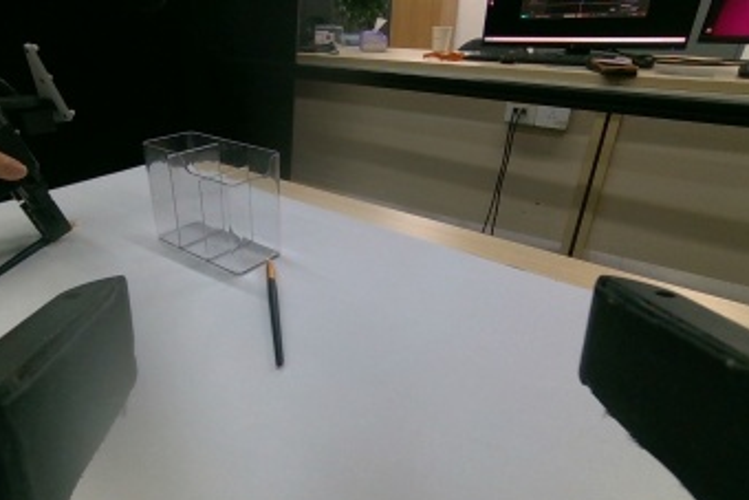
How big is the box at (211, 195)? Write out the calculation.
True size ≈ 12.4 cm
Endpoints: (211, 137), (211, 263)
Size in pixels = 263 − 137 = 126 px
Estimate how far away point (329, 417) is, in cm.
28.0
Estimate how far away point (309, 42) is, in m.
1.848
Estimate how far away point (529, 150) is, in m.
1.425
